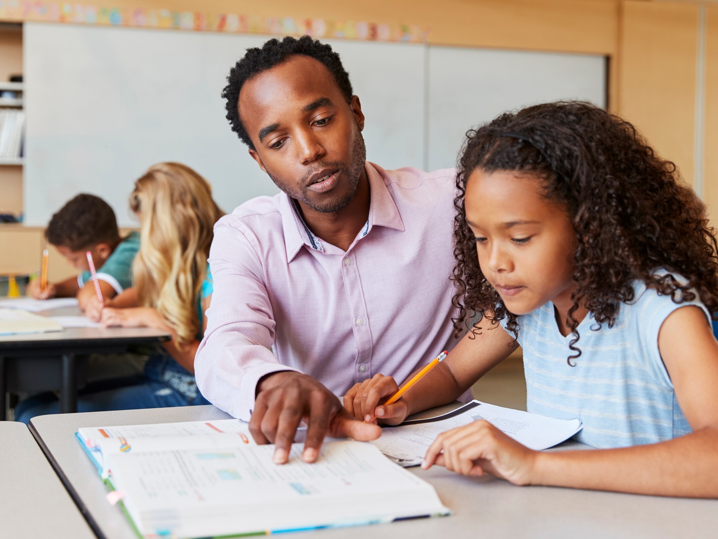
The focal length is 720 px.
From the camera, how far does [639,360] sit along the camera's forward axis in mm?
961

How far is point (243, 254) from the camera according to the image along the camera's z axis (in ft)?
4.44

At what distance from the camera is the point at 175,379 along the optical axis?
227 centimetres

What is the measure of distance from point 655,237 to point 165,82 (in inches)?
157

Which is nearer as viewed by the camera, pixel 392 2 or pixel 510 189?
pixel 510 189

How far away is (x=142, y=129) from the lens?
14.6 feet

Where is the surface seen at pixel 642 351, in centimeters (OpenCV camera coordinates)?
(37, 11, 95)

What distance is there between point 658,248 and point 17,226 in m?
4.12

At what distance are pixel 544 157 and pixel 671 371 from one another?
32cm

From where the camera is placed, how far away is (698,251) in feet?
3.21

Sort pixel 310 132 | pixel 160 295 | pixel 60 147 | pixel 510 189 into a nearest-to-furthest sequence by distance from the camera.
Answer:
pixel 510 189 → pixel 310 132 → pixel 160 295 → pixel 60 147

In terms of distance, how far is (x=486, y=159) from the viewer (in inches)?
39.3

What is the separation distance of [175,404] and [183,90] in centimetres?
278

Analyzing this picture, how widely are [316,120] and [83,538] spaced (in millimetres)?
823

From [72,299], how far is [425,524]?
106 inches

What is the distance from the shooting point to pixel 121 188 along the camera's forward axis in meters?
4.45

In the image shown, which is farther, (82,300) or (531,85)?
(531,85)

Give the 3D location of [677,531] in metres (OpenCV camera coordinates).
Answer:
(0.30, 0.25, 0.68)

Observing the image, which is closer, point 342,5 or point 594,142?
point 594,142

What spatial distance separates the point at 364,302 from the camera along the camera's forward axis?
1393mm

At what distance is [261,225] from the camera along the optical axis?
1406 millimetres

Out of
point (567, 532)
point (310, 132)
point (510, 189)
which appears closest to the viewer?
point (567, 532)

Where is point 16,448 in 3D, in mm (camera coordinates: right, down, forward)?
(-447, 234, 956)
